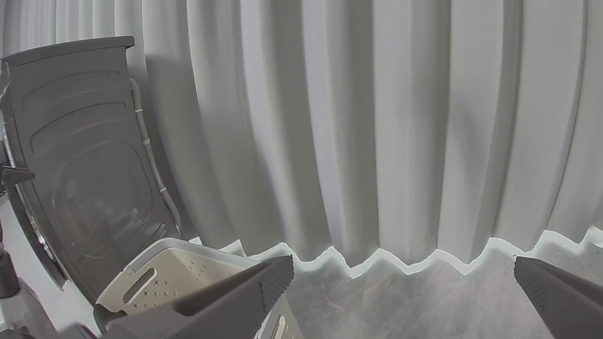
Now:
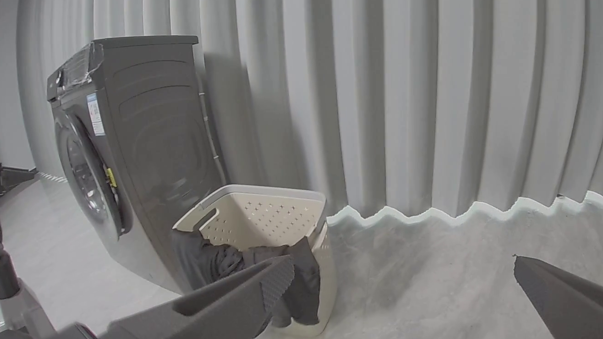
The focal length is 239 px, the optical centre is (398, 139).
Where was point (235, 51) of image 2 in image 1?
[184, 53]
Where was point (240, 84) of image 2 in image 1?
[193, 95]
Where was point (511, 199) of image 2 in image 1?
[536, 235]
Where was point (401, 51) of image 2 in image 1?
[397, 46]
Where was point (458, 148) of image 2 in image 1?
[475, 180]
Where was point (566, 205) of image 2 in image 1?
[597, 239]
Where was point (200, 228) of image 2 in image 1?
[134, 296]
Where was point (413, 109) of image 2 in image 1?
[414, 129]
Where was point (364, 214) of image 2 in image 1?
[350, 262]
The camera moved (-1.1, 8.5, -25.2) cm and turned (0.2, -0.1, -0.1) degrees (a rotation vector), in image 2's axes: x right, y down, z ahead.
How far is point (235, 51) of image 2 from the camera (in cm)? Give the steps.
Same point in image 1: (184, 53)
Lens distortion: too large to triangulate
Depth ≈ 83.4 cm
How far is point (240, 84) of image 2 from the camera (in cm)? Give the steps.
Same point in image 1: (193, 95)
Lens distortion: too large to triangulate
Depth ≈ 88.4 cm
